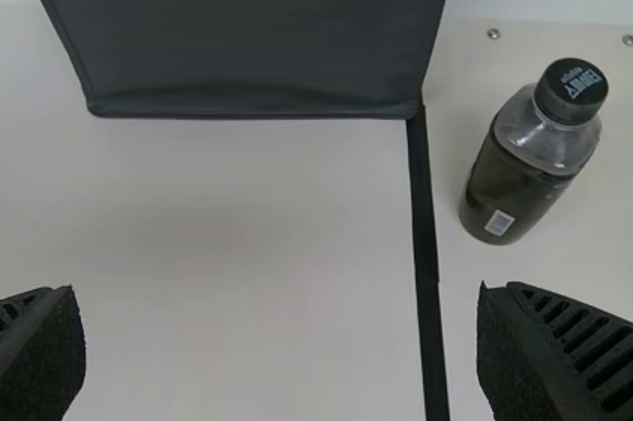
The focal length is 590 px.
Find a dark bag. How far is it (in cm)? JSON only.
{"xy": [192, 9], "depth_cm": 41.8}
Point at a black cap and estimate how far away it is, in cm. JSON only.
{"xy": [572, 87], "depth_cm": 34.9}
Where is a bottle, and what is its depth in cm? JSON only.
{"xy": [542, 140], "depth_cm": 37.2}
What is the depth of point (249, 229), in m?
0.485
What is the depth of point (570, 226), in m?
0.499
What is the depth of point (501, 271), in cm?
47.8
